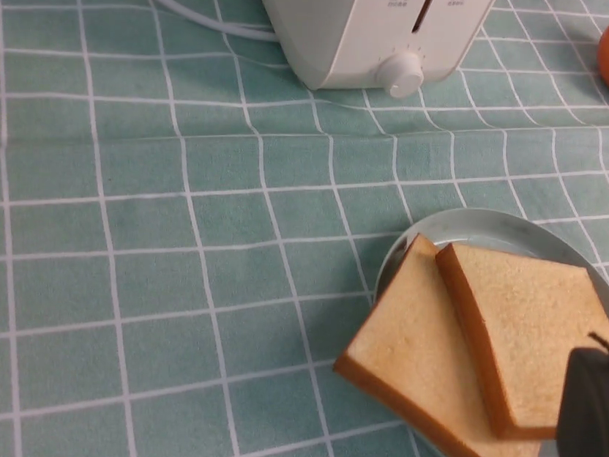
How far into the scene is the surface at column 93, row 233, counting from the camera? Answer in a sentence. That's 35.3 cm.
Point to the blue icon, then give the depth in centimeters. I can't tell, because I don't see any blue icon.
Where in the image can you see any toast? column 525, row 322
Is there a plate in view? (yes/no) Yes
